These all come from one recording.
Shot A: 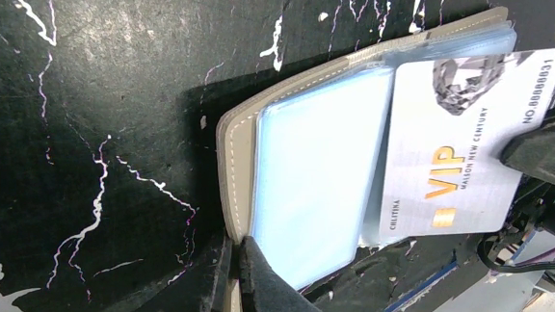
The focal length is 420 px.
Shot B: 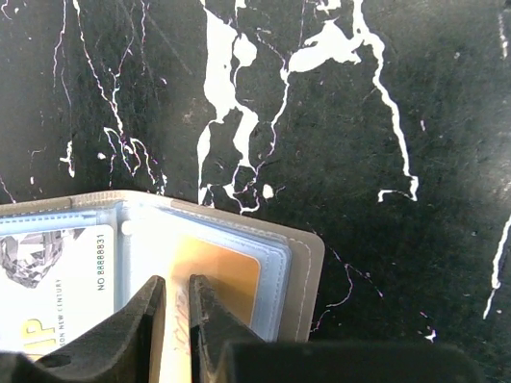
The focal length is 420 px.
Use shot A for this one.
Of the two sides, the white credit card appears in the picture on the right.
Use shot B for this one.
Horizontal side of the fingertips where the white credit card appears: left
